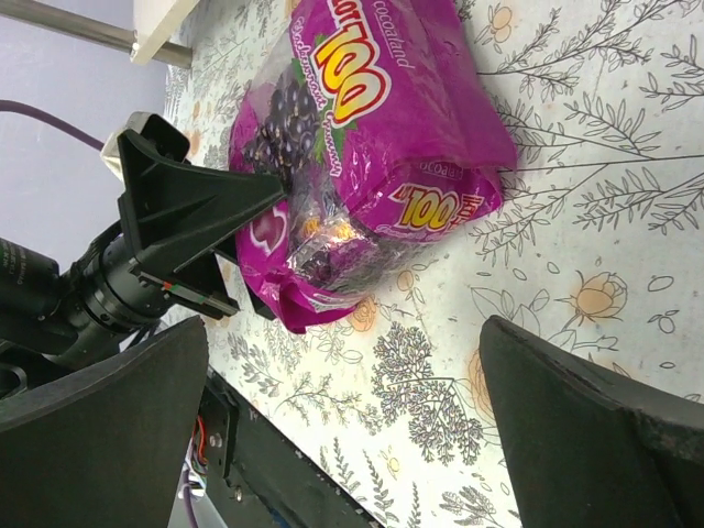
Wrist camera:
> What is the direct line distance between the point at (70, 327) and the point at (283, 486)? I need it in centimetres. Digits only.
18.9
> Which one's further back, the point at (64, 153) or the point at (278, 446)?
point at (64, 153)
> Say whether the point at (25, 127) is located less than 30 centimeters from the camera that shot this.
no
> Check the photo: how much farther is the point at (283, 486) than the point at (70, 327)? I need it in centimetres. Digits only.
6.6
